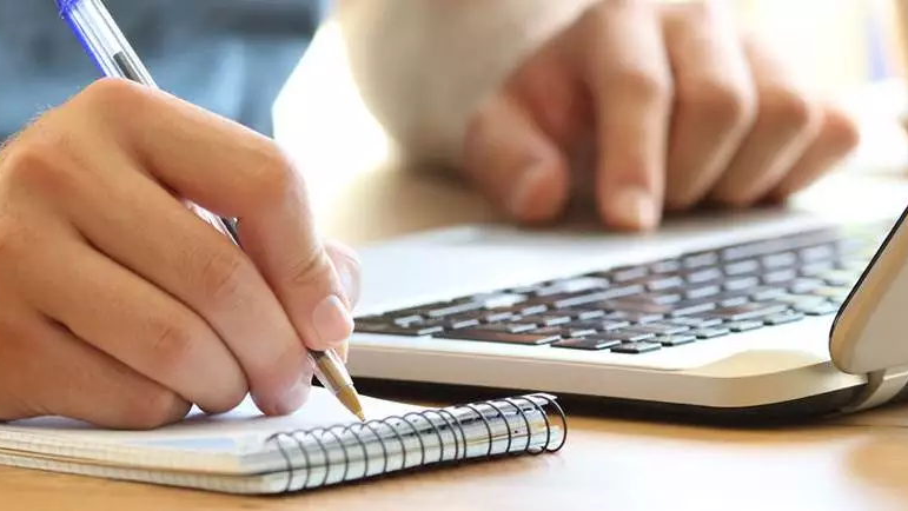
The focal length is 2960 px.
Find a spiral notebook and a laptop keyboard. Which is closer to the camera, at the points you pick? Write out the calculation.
Spiral notebook: pixel (227, 439), depth ≈ 62.3 cm
Laptop keyboard: pixel (655, 298), depth ≈ 81.1 cm
Comparison: 62.3 < 81.1
Answer: spiral notebook
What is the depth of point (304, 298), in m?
0.651
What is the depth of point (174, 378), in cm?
64.6
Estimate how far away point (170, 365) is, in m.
0.644
